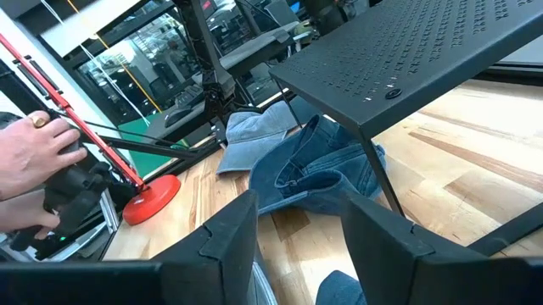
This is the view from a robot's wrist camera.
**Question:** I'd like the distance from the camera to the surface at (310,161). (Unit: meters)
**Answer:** 0.406 m.

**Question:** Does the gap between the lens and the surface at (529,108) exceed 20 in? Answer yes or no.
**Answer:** No.

